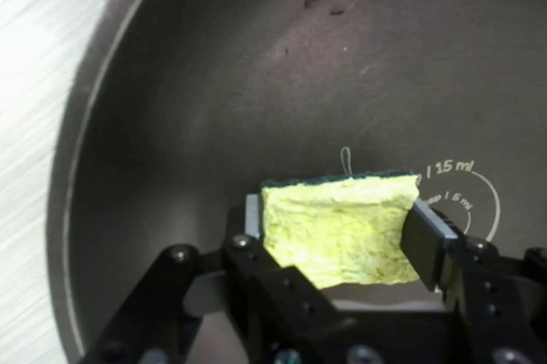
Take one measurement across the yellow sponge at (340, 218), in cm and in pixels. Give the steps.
Real size ≈ 4.4 cm
Edge pixels: (338, 178), (345, 283)
Apparent size = √((345 − 338)² + (283 − 178)²) = 105 px
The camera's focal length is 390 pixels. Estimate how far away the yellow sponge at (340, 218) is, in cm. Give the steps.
Distance = focal length × real size ÷ apparent size = 390 × 4.4 ÷ 105 = 16.3 cm
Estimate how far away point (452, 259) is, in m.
0.121
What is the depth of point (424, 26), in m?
0.155
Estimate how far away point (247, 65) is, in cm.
15.5
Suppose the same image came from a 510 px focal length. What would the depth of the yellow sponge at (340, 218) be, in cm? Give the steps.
Distance = focal length × real size ÷ apparent size = 510 × 4.4 ÷ 105 = 21.4 cm
